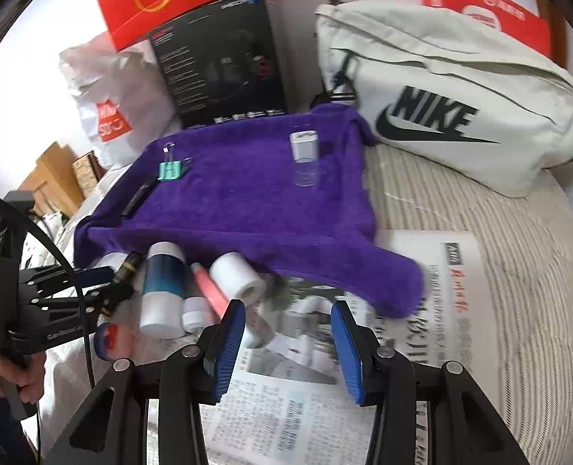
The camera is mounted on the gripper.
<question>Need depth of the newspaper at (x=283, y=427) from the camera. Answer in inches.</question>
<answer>Around 4 in.</answer>
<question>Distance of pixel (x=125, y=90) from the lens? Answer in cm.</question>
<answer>I'd say 28 cm.</answer>
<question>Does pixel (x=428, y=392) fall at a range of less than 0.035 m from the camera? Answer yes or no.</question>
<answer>No</answer>
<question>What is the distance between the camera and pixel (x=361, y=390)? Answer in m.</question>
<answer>I'd estimate 0.06 m.</answer>
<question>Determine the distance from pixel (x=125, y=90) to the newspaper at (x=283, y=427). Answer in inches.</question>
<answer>Looks like 19 in.</answer>
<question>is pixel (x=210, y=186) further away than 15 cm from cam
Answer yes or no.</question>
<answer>Yes</answer>
